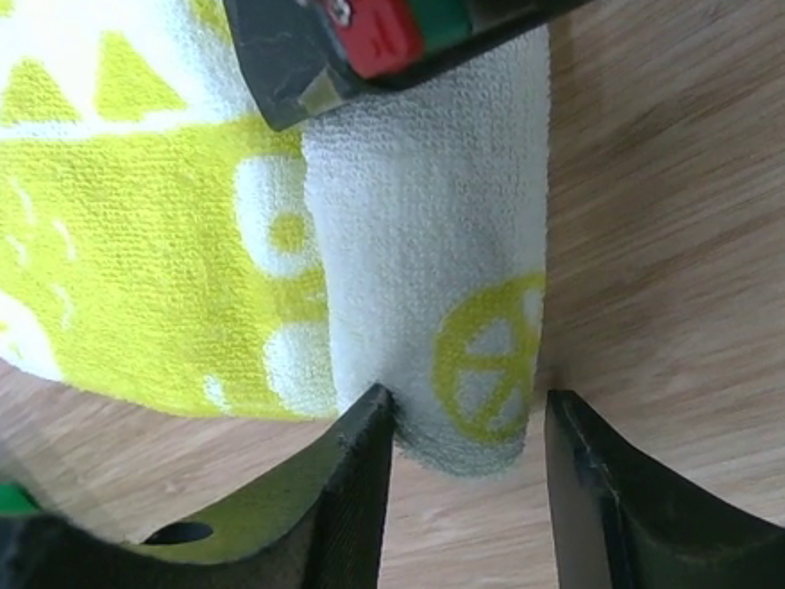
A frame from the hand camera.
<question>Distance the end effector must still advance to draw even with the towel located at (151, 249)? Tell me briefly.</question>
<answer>Estimated 29 millimeters.</answer>
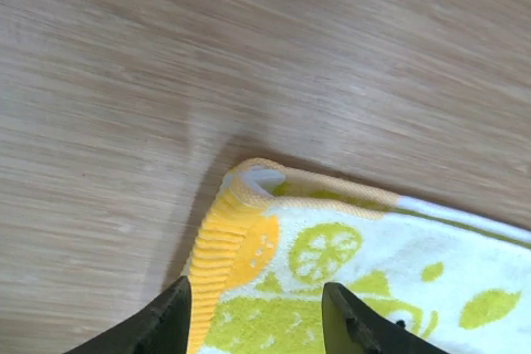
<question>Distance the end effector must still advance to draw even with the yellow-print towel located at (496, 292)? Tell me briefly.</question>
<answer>Estimated 53 millimeters.</answer>
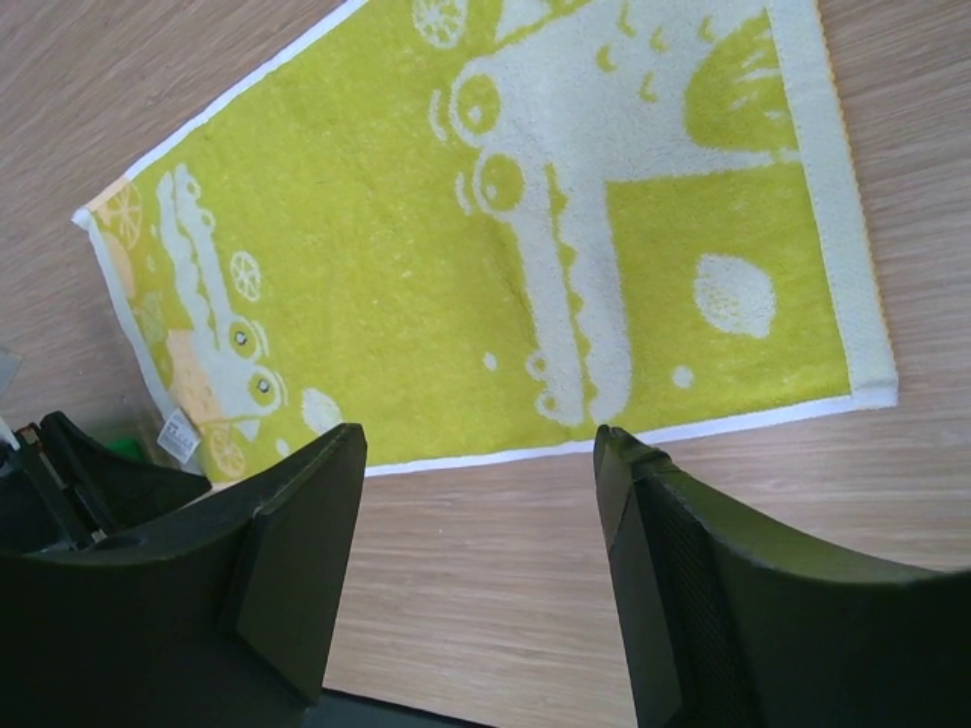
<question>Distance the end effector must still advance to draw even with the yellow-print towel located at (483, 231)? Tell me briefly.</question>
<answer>Estimated 152 millimeters.</answer>
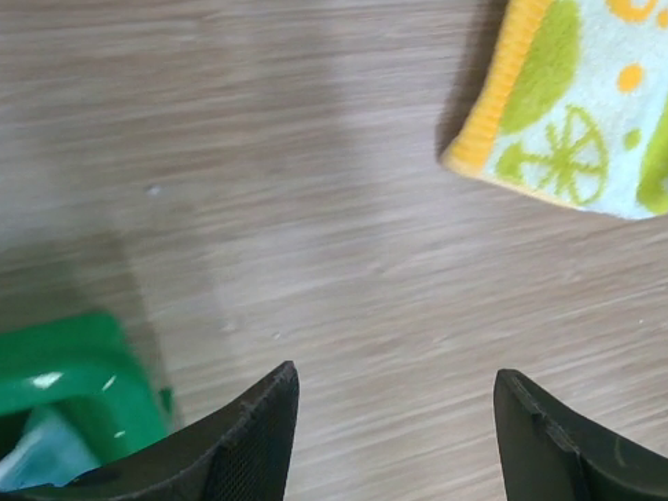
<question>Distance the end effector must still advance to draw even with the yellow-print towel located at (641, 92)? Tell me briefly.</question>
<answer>Estimated 132 millimeters.</answer>
